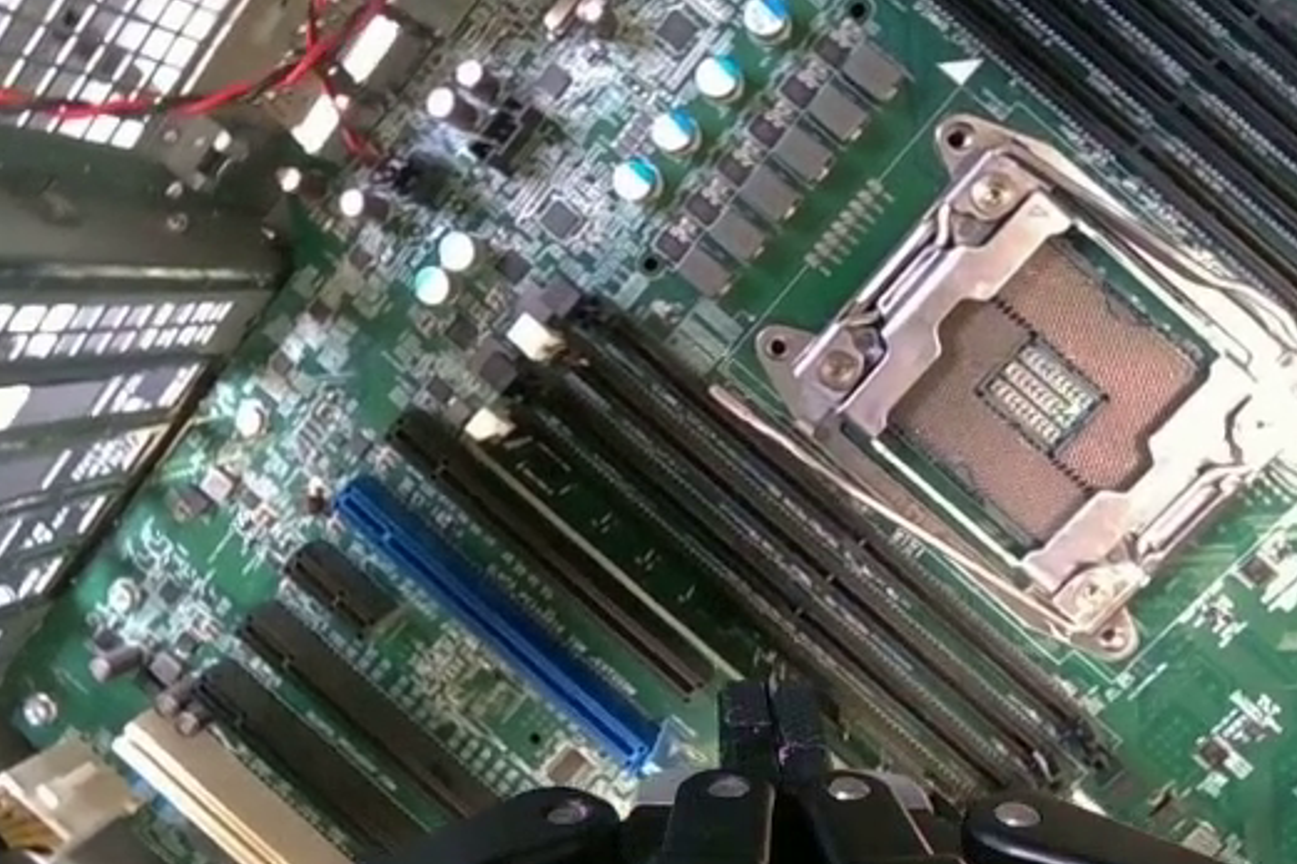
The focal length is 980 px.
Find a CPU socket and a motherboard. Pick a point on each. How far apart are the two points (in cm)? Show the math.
CPU socket: at (1046, 379), depth ≈ 20.1 cm
Motherboard: at (934, 305), depth ≈ 19.4 cm
Offset in the image plane ≈ 2.9 cm
Depth offset = 20.1 − 19.4 = 0.7 cm
Distance = √(offset in the image plane² + depth offset²) = √(2.9² + 0.7²) = 3.0 cm
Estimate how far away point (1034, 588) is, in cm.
20.4
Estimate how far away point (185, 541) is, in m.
0.24
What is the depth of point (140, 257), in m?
0.18
